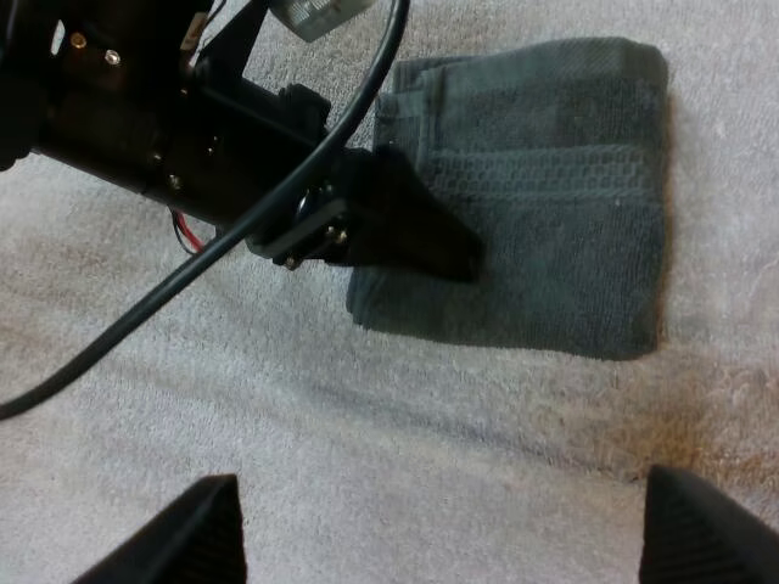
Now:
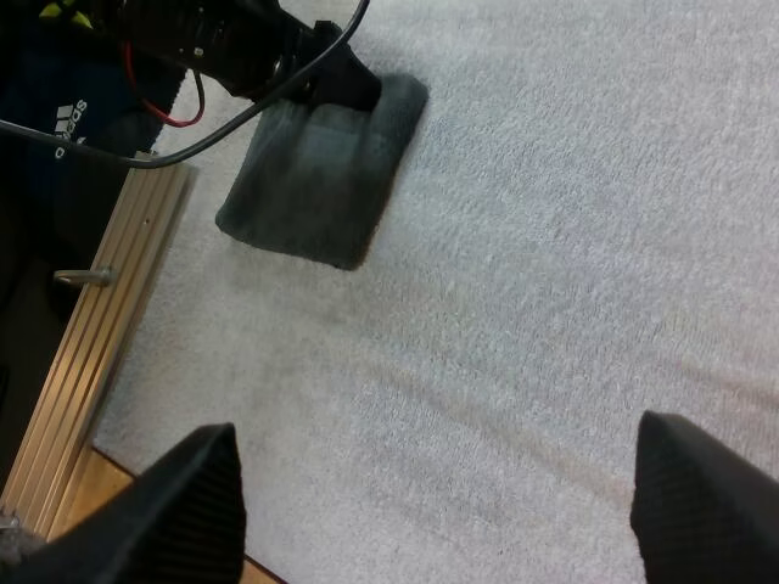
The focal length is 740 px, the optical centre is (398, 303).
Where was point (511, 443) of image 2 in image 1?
[248, 409]
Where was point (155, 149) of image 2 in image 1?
out of view
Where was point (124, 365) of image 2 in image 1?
out of view
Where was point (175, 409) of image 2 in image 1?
out of view
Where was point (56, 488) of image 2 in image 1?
out of view
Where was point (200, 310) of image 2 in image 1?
out of view
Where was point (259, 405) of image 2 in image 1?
out of view
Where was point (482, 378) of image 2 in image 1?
[210, 348]
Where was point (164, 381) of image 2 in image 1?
out of view
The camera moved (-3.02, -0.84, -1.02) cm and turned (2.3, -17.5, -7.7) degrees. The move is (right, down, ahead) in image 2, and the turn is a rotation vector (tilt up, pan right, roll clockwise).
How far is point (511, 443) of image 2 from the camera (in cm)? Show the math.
Match in image 1: (248, 409)
Lens distortion: small
Without the rotation = (248, 409) rotated by (-2.3, 17.5, 7.7) degrees = (461, 432)
Disparity in x = 461 - 511 = -50 px
Pixels from centre = 461 - 398 = 63 px
Depth = (focal length * move right - pixels from centre * move ahead) / disparity = (740 * (-3.02) - 63 * (-1.02)) / (-50) = (-2234.8 - (-64.26)) / (-50) = -2170.54 / (-50) = 43.4 cm
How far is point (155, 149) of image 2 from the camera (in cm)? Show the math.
Match in image 1: out of view, so can't triangulate
Estimated depth ~ 74.1 cm
